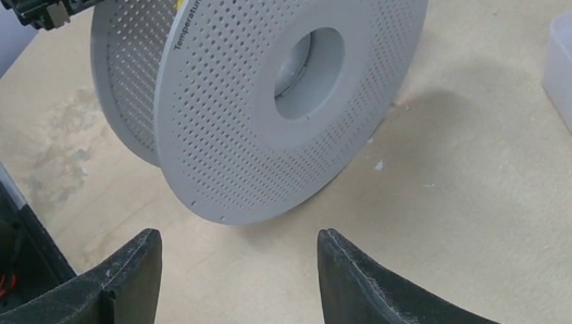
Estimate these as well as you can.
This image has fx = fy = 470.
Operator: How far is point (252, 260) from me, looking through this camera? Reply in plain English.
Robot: The z-distance from the camera to point (252, 260) is 346 mm.
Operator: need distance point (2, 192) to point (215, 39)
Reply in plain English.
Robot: Measured point to point, point (2, 192) and point (215, 39) are 395 mm apart.
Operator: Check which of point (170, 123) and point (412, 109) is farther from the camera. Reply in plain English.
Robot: Of point (170, 123) and point (412, 109), the one sitting further away is point (412, 109).
